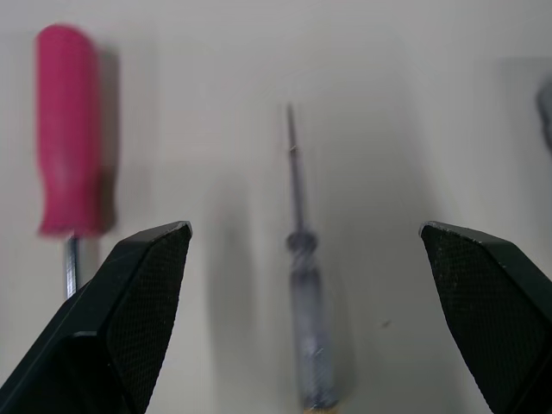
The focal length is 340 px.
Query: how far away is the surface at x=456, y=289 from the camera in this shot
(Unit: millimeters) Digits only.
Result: 83
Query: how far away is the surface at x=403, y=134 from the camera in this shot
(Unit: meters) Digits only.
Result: 0.167
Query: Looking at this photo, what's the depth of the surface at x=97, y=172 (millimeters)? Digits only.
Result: 140
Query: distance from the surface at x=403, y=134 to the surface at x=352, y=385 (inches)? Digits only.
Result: 4.5
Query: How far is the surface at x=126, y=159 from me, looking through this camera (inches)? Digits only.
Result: 5.9
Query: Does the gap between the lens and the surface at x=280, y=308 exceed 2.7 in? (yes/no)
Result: yes
